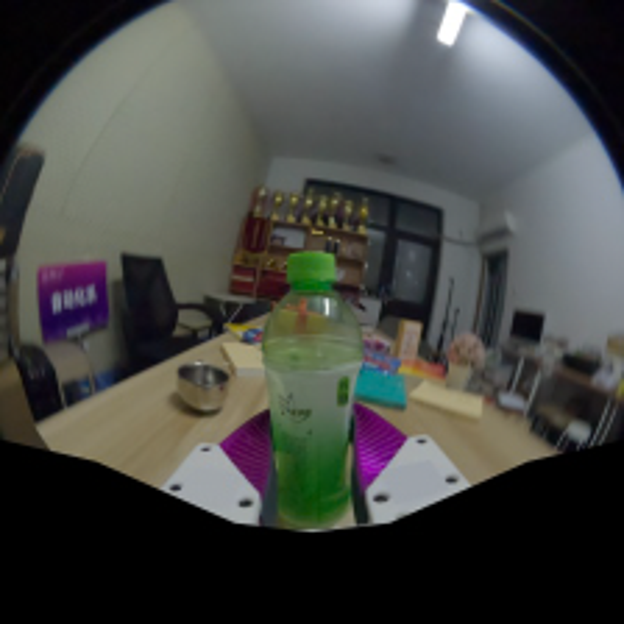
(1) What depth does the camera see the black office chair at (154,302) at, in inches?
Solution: 50.4 inches
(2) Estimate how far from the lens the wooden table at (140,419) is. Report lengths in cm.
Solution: 24.1 centimetres
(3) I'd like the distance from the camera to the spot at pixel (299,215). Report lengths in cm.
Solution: 334.1 centimetres
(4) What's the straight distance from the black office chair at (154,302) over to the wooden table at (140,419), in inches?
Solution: 51.2 inches
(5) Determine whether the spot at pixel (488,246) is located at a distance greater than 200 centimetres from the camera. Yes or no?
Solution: yes
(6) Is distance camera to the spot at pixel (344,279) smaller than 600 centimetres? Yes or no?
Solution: yes
